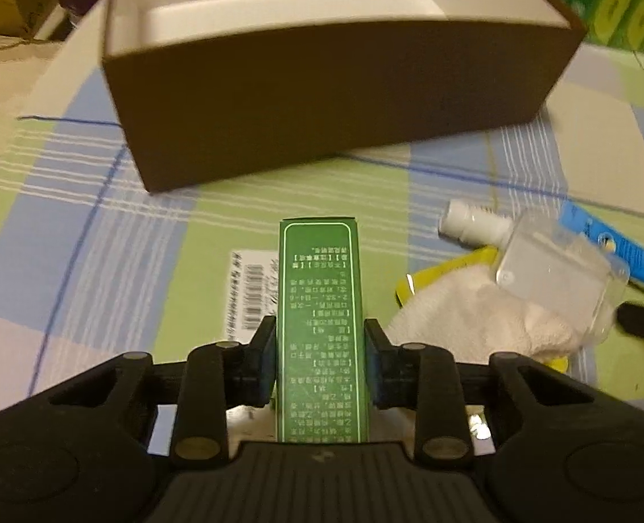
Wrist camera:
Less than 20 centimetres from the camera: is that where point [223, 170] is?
no

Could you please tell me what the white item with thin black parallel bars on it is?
It is a label with a barcode.

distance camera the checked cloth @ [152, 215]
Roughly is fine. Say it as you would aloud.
twenty-six centimetres

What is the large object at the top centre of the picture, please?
An open brown box

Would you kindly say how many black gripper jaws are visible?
Two jaws

